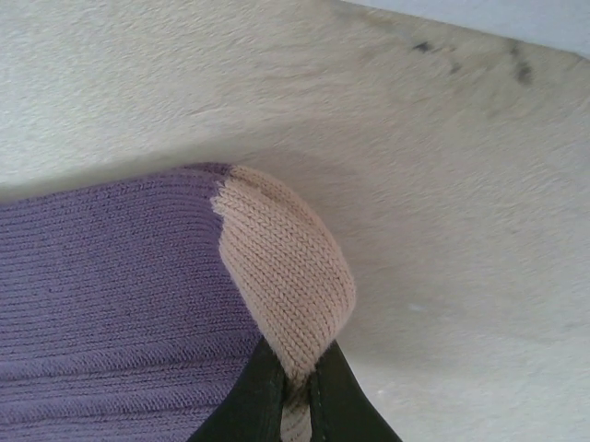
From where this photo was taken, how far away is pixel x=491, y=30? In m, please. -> 0.094 metres
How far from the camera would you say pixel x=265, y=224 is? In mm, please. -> 85 millimetres
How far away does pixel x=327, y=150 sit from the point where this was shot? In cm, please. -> 10.0 centimetres
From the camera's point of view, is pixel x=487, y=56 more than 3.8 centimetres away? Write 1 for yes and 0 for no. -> 1
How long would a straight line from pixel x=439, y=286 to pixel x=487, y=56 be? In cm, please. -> 6.4 centimetres
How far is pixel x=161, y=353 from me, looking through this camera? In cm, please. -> 10.4 centimetres
